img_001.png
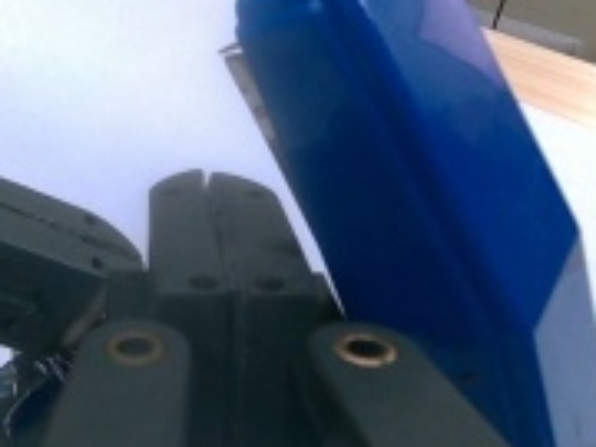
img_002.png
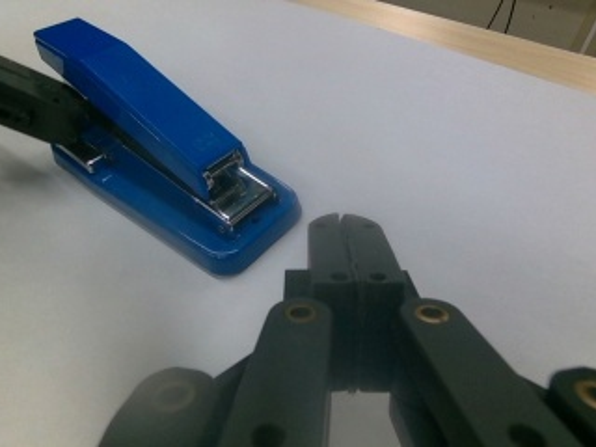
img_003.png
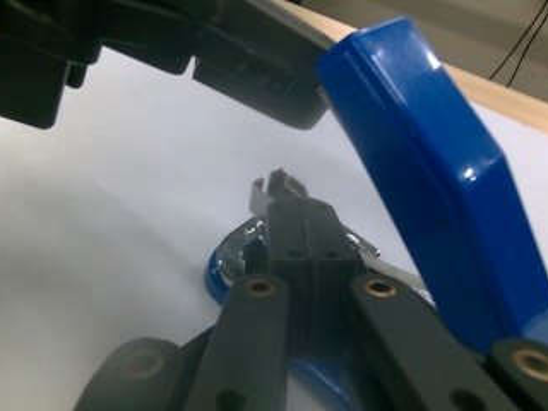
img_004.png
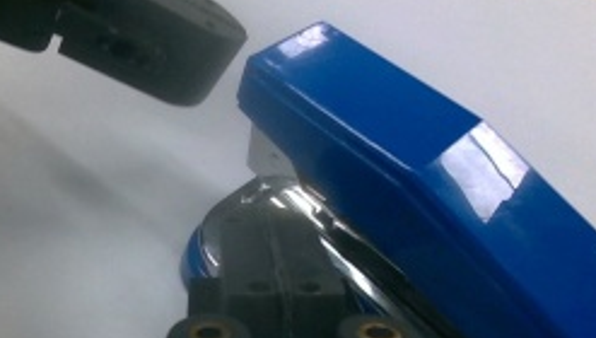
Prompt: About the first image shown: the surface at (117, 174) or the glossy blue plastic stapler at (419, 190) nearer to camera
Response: the glossy blue plastic stapler at (419, 190)

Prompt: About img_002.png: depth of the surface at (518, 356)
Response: 13.2cm

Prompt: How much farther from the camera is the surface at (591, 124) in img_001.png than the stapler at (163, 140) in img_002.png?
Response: 18.2cm

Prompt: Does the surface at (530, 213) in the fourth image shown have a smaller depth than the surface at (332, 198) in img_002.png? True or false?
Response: true

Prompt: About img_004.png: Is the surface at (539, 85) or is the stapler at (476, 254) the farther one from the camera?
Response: the surface at (539, 85)

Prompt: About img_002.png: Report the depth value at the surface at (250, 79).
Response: 25.9cm

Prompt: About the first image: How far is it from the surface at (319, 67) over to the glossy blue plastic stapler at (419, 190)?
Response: 1.6cm

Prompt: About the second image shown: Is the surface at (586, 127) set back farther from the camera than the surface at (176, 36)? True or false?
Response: false

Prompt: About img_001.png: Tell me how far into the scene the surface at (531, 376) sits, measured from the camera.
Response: 7.8cm

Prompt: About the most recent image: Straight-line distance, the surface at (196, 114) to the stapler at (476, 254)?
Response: 11.9cm

